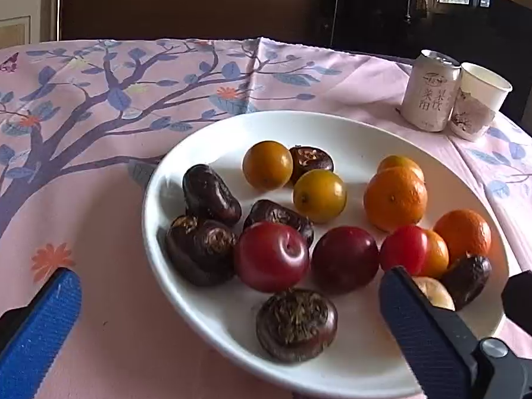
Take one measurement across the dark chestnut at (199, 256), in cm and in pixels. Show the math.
Physical span ≈ 3.8 cm
Opposite edges: (198, 285), (202, 219)
Span in pixels = √((202 − 198)² + (285 − 219)²) = 66 px
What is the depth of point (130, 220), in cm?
25.1
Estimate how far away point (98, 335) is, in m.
0.179
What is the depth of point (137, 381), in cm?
16.1
